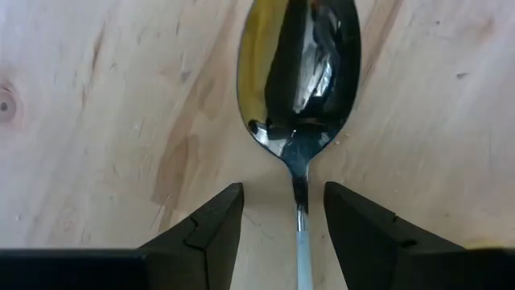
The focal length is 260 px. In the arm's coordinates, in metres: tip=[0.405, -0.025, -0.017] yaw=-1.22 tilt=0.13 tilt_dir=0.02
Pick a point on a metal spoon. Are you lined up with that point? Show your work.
Metal spoon: pixel (299, 80)
Where the gripper would land: (283, 193)
Error right in the picture: about 0.004 m
Error up in the picture: about 0.045 m
Picture right, in the arm's axes = (cos(yaw), sin(yaw)) = (cos(-1.22), sin(-1.22)) = (0.344, -0.939)
Picture up, in the arm's axes = (-sin(yaw), cos(yaw)) = (0.939, 0.344)
Move = error right * picture right + error up * picture up = 0.004 * (0.344, -0.939) + 0.045 * (0.939, 0.344) = (0.044, 0.012) m
Goal = tip + move = (0.405, -0.025) + (0.044, 0.012) = (0.449, -0.013) m
Distance to move = sqrt(0.044^2 + 0.012^2) = 0.046 m
Lined up (within 0.02 m)? 0.046 >= 0.02, so no
